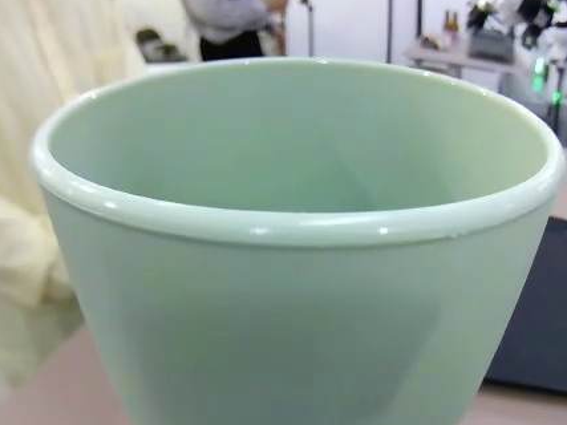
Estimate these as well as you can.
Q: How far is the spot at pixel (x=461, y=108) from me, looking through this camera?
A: Looks like 0.100 meters.
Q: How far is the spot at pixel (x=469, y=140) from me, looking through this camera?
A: Looks like 0.099 meters.
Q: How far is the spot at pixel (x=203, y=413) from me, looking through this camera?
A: Looks like 0.066 meters.
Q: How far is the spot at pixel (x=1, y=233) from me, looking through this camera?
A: Looks like 0.508 meters.
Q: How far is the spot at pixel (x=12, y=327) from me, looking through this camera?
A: Looks like 0.624 meters.
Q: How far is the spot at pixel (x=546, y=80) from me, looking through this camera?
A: Looks like 2.139 meters.
